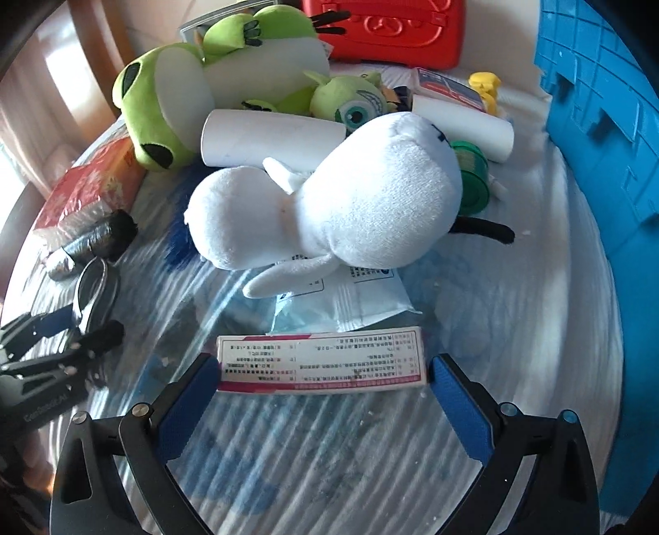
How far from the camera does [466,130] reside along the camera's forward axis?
16.3 cm

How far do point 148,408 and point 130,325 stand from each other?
111 millimetres

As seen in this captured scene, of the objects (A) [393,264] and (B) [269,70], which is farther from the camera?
(B) [269,70]

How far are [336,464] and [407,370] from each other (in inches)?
2.27

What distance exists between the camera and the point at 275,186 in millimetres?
109

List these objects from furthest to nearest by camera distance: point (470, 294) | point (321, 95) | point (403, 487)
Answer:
1. point (321, 95)
2. point (470, 294)
3. point (403, 487)

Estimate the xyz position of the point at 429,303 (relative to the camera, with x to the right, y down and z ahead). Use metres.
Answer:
(0.057, 0.013, 0.131)

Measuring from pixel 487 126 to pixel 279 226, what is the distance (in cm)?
20.1

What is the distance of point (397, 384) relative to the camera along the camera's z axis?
104mm

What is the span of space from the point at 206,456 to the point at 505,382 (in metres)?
0.17

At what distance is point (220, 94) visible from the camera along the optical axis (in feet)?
0.51

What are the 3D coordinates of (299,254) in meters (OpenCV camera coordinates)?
(-0.011, -0.012, 0.113)

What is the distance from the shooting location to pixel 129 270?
16.2 centimetres

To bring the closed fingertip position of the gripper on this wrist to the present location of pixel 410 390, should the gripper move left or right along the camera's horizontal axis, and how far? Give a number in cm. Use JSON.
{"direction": "right", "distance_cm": 4.1}

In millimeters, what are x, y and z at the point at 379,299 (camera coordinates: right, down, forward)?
(26, 9, 120)

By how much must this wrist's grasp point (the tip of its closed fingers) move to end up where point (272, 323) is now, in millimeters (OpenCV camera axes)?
(-29, -14, 3)

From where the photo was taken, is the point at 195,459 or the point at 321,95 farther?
the point at 321,95

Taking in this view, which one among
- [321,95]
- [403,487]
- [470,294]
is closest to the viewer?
[403,487]

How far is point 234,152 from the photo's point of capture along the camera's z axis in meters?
0.15

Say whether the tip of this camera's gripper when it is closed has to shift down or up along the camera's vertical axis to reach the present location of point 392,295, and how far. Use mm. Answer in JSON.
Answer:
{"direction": "up", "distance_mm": 29}

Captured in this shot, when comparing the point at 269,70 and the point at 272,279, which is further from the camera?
the point at 269,70

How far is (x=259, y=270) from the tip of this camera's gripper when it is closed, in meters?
0.06

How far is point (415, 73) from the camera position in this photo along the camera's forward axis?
7.17 inches

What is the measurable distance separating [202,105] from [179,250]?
0.392ft

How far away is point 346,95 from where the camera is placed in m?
0.16

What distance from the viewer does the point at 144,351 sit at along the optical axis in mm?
131

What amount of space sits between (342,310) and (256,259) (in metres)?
0.05
